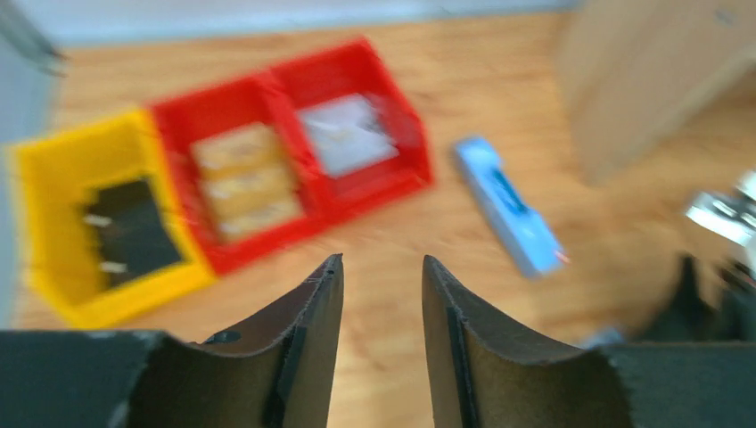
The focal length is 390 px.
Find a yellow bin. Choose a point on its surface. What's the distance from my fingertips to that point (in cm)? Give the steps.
Where the fingertips would meet: pixel (381, 263), depth ≈ 14.9 cm
Yellow bin: pixel (101, 155), depth ≈ 38.1 cm
Forward = object depth - fingertip depth = 38.1 - 14.9 = 23.2 cm
Right of the fingertips ≈ -28.2 cm
Down from the fingertips ≈ -8.0 cm
Distance = √(forward² + right² + down²) = √(23.2² + (-28.2)² + (-8.0)²) = 37.4 cm
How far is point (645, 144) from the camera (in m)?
0.370
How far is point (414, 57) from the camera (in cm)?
52.3
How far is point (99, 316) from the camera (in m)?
0.334
